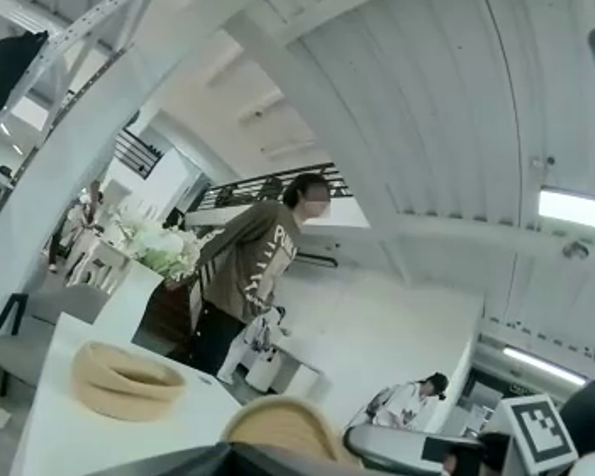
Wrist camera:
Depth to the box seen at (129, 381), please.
270 millimeters

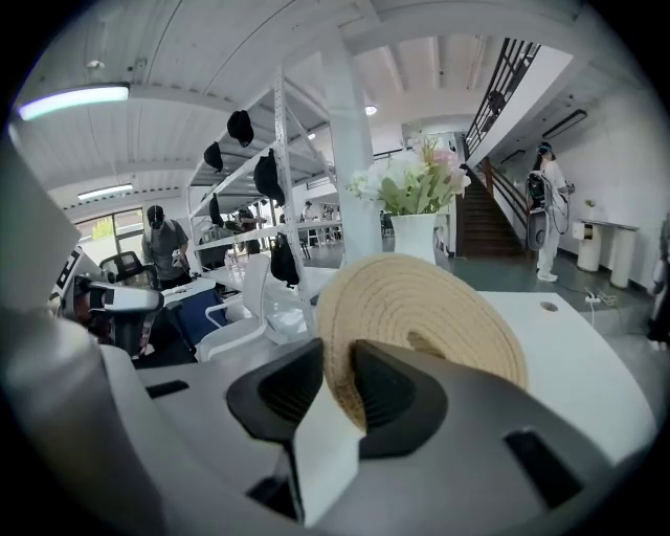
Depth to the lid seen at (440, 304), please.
137 millimeters

